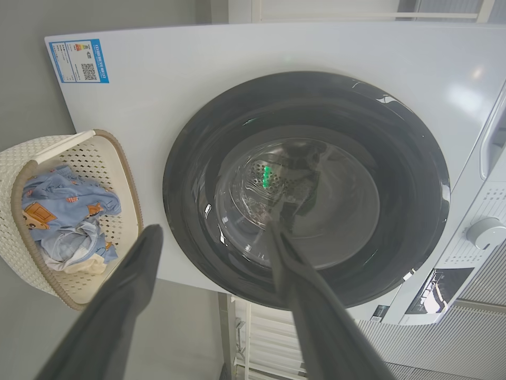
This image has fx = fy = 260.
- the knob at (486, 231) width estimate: 5 cm.
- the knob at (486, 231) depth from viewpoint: 38 cm.
